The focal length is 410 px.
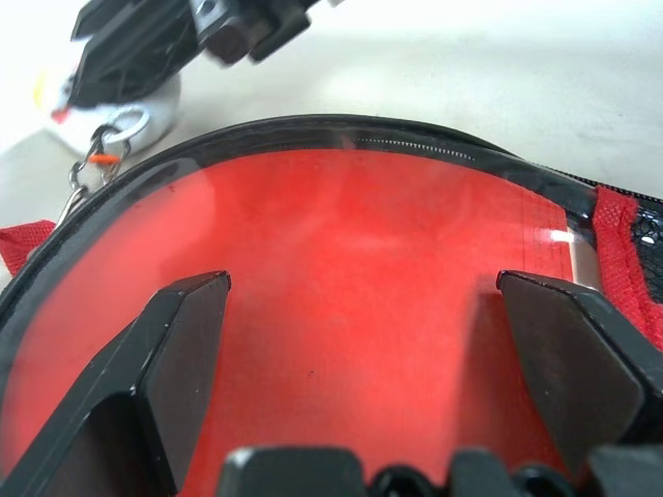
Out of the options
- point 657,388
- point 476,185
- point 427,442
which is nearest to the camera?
point 657,388

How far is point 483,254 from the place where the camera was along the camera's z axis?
11.6 cm

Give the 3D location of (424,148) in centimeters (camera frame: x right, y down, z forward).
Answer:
(3.2, -3.5, 13.8)

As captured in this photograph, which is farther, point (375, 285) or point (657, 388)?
point (375, 285)

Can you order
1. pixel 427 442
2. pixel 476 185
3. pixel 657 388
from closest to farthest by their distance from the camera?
pixel 657 388 → pixel 427 442 → pixel 476 185

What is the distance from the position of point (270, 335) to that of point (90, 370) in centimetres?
4.8

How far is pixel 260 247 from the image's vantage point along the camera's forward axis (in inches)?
4.80

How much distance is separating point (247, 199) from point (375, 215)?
4.2 cm

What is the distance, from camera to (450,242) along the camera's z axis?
4.63 inches

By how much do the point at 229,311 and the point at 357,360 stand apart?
3.9cm

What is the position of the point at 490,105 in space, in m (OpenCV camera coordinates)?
(0.070, -0.065, 0.178)

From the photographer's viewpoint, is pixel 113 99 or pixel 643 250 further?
pixel 113 99

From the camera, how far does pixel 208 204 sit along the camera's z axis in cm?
13.1

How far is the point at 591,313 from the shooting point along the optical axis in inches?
2.75

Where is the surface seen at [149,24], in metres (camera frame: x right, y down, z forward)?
(-0.059, -0.074, 0.130)

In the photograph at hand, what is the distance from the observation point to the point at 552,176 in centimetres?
12.5

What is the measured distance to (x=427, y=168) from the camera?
0.132m

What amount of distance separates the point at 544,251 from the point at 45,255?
146mm

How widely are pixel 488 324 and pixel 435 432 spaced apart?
31mm

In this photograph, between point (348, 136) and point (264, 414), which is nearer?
point (264, 414)

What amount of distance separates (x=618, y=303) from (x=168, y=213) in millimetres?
129

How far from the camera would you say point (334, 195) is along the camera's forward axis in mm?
128

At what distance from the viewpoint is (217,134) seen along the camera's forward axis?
0.148m
